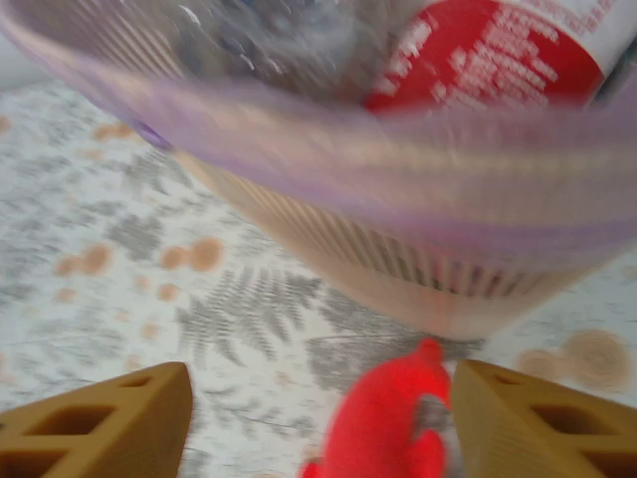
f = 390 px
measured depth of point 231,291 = 39.9 cm
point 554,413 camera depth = 7.1 cm
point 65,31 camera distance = 14.2 cm
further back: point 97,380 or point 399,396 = Point 97,380
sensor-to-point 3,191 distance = 55.7 cm
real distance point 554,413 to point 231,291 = 35.4 cm
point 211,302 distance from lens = 40.0 cm
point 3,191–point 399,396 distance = 60.8 cm
